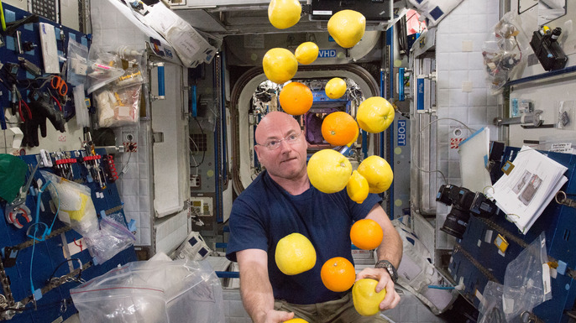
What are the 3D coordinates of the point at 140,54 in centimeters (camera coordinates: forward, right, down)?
(368, -145, -106)

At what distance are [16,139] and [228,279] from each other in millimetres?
2651

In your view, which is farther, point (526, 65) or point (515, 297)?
point (526, 65)

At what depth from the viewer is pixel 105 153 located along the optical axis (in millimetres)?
3553

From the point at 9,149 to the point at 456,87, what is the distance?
3.80 meters

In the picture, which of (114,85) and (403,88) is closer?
(114,85)

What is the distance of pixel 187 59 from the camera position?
15.1ft

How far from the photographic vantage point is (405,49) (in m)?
4.82

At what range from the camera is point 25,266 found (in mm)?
2404

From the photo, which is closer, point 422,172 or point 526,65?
point 526,65

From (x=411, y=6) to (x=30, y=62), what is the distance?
3318mm

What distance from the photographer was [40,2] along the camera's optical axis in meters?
3.09

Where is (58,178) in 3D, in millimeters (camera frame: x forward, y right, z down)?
(2781, -1729, 127)

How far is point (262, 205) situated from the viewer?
2.16 metres

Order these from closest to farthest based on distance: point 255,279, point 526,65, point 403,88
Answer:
point 255,279
point 526,65
point 403,88

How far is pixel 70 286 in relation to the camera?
109 inches

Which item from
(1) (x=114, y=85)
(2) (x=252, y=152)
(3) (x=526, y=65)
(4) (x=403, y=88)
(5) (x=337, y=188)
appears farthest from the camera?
(2) (x=252, y=152)

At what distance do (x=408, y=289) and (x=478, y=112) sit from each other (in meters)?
1.85

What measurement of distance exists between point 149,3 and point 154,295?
10.2 feet

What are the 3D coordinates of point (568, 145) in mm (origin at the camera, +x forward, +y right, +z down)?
(2497, 1876, -105)

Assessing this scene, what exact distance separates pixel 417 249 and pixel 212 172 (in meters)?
3.20

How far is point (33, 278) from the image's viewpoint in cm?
244

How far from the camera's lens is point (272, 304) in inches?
70.2
